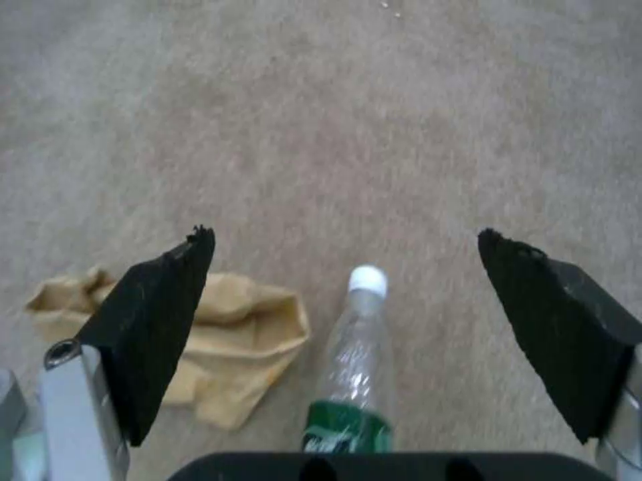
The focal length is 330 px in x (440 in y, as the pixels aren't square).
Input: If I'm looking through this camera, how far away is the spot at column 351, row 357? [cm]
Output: 22.4cm
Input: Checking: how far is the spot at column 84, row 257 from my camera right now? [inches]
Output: 12.2in
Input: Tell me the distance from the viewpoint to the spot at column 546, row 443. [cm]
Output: 25.1cm
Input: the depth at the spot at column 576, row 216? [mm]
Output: 351mm
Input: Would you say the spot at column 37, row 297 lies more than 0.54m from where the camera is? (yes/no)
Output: no
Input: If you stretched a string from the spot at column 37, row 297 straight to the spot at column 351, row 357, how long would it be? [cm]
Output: 21.3cm
